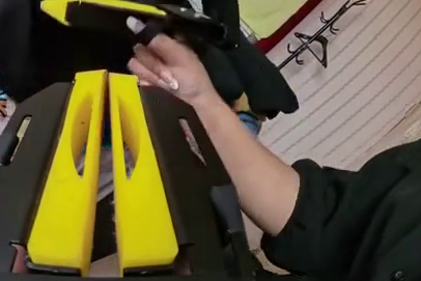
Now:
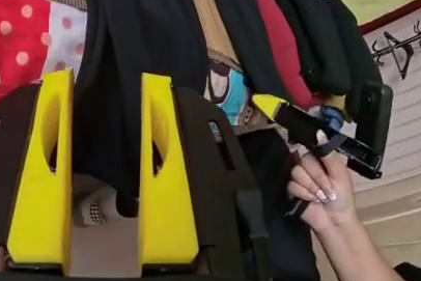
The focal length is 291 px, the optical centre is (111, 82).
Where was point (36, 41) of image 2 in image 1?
out of view
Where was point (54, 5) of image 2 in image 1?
out of view
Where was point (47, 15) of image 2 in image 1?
out of view
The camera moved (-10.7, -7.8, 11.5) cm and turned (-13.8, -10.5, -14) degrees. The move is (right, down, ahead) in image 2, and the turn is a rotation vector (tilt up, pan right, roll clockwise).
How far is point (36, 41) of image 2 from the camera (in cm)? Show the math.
In image 1: out of view, so can't triangulate
Depth by eye ≈ 21.7 cm
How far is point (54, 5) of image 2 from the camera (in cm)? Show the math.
In image 1: out of view, so can't triangulate
Depth by eye ≈ 23.1 cm
